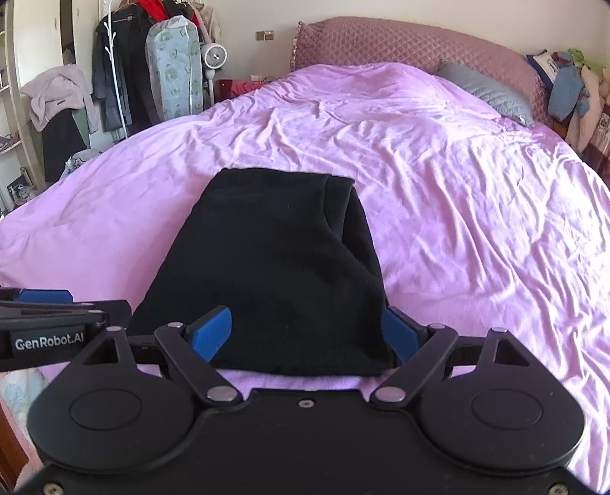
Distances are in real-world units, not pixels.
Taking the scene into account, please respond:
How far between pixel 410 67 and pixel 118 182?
1.465 metres

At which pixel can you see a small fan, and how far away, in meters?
[214,57], 1.827 meters

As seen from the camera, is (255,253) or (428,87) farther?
(428,87)

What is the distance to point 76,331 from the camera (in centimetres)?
8.6

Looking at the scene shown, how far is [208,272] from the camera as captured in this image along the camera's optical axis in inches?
11.77

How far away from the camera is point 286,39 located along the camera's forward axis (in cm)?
190.3

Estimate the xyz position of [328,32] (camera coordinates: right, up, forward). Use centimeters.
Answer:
(17.4, 148.7, 157.3)

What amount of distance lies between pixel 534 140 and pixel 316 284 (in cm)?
142.2

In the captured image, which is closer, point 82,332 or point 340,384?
point 82,332

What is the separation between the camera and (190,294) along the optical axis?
0.276 m

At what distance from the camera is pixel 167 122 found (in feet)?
2.510

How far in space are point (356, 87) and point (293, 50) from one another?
2.918 ft

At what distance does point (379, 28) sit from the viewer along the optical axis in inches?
57.55

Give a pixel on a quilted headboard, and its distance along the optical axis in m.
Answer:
(412,42), 1.416 m

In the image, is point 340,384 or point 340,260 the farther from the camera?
point 340,260

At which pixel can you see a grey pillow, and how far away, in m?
[484,91], 1.178 m

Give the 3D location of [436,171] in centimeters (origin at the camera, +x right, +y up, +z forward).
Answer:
(28.8, 16.1, 55.5)

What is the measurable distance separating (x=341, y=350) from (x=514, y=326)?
21.4cm

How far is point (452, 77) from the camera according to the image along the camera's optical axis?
1.270 m

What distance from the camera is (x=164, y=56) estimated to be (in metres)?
1.287
